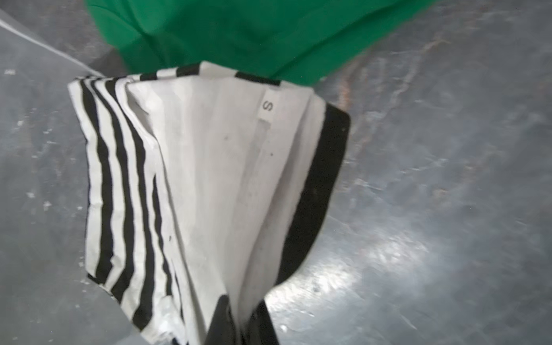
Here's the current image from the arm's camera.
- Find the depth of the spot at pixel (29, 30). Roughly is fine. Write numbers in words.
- Two hundred forty-five millimetres
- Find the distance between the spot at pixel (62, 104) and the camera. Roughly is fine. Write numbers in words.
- Two hundred fifty-two millimetres
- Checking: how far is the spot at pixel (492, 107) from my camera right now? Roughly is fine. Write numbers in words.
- One hundred ninety-six millimetres
